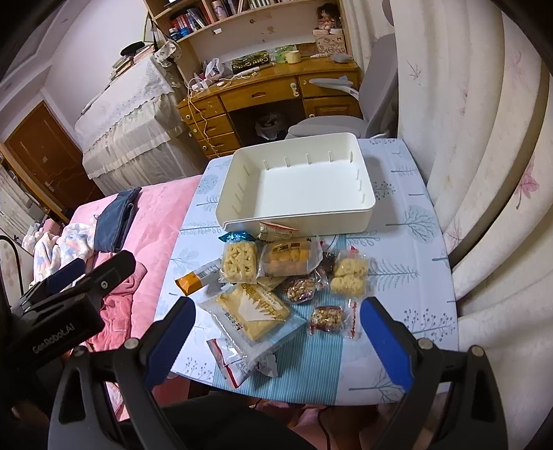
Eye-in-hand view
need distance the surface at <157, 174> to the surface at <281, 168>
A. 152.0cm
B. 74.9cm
A.
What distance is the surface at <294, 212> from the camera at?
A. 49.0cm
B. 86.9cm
A.
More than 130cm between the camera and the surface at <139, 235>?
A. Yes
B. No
B.
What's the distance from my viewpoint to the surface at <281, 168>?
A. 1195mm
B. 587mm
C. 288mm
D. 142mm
B.
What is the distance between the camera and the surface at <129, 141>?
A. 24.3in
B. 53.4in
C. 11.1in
B.
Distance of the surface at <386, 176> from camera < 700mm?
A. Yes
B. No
A.
